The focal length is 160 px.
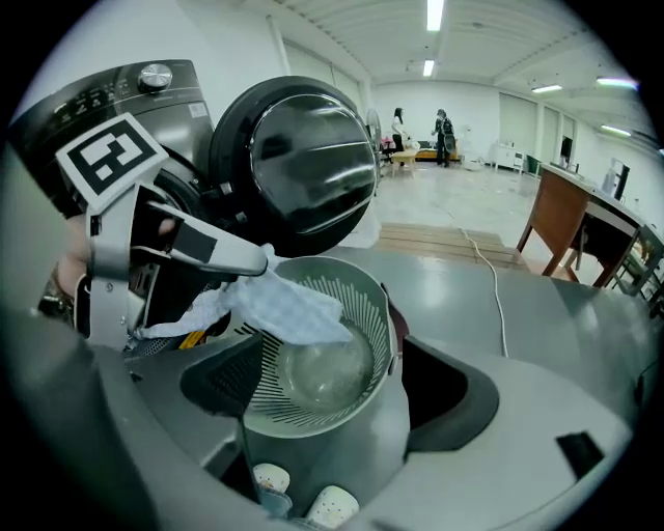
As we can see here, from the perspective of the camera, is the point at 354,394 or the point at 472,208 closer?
the point at 354,394

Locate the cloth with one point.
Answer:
[291, 311]

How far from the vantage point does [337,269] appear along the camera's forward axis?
34.2 centimetres

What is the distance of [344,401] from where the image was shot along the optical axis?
0.340m

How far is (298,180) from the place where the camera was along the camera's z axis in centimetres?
29.2

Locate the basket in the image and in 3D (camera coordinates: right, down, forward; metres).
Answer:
(384, 301), at (0.086, 0.064, 0.247)

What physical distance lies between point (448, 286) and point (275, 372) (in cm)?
67.3

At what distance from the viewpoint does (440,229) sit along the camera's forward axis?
1.063 metres

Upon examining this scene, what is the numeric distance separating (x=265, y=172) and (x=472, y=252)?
1081mm

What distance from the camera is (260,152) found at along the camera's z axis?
9.30 inches

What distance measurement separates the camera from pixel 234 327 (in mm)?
318

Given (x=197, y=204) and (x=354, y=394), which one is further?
(x=354, y=394)

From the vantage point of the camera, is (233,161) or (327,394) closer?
(233,161)

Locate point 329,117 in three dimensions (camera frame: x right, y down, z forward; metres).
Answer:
(-0.007, -0.329, 0.278)

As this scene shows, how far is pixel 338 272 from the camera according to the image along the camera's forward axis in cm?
34.6

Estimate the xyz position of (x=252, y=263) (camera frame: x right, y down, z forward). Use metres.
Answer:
(-0.061, 0.001, 0.112)

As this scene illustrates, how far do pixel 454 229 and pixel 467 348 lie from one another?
1.073 meters

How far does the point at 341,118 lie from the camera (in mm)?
296

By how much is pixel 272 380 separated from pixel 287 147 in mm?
563
